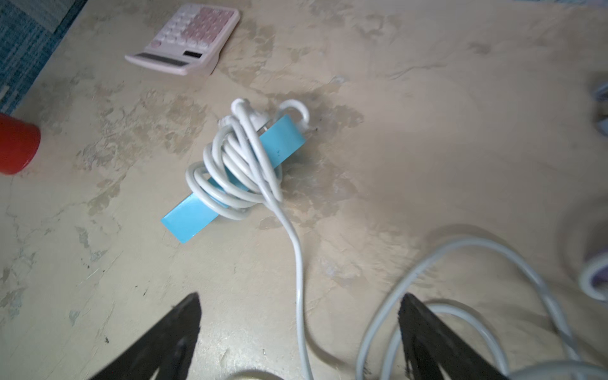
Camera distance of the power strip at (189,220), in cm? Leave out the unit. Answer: 20.7
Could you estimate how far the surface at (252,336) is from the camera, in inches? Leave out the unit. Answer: 8.7
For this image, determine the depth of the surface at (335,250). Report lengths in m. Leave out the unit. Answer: 0.225
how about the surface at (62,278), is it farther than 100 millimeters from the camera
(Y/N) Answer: Y
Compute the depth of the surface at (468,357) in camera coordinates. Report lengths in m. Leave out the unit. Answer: 0.063
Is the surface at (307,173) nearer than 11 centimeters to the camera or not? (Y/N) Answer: N
